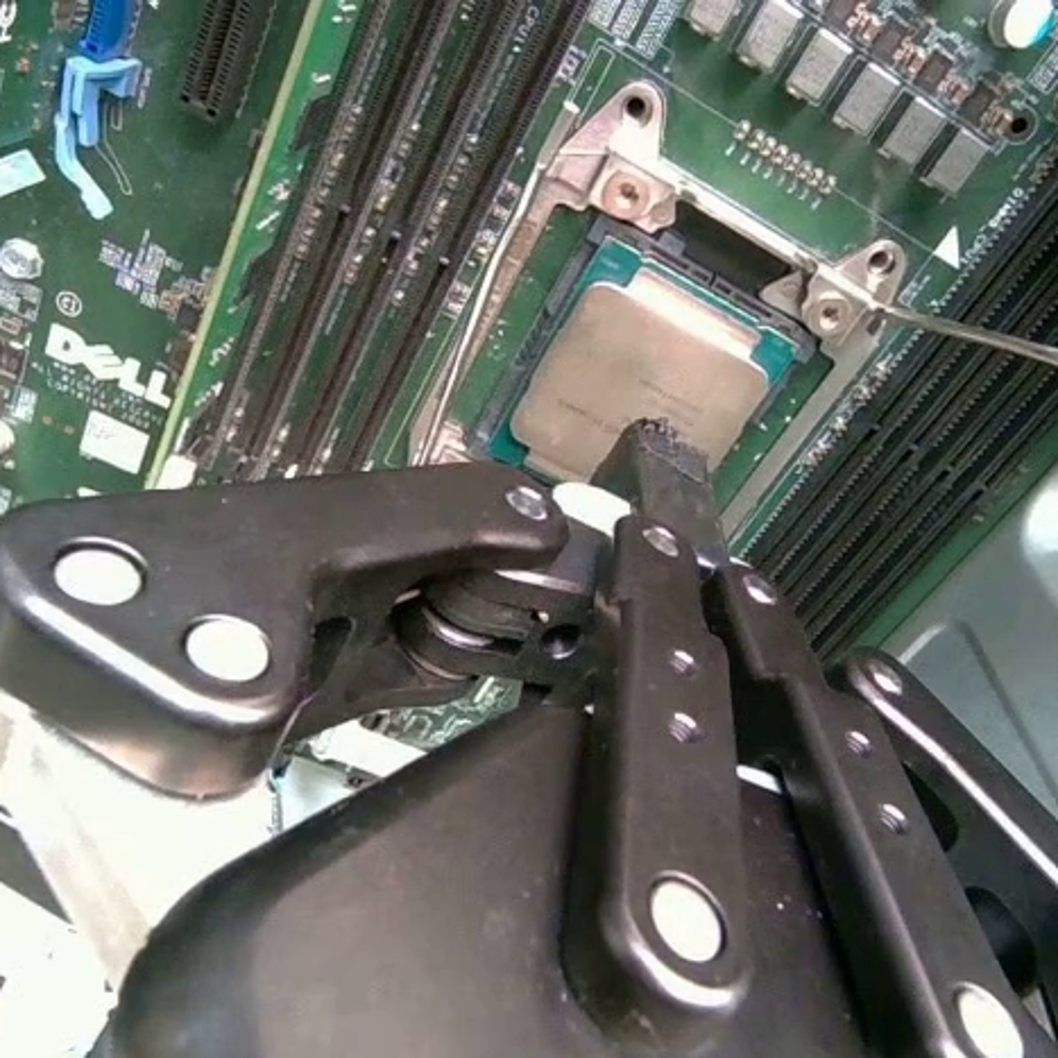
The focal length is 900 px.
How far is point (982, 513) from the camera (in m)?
0.206
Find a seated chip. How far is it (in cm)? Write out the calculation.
Pixel: (646, 345)
Opposite edges: (551, 341), (734, 440)
Size in pixels = √((734 − 551)² + (440 − 341)²) = 208 px
Physical size ≈ 4.3 cm
Distance = focal length × physical size / size in pixels = 900 × 4.3 / 208 = 18.6 cm
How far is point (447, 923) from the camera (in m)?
0.063
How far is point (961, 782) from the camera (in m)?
0.108
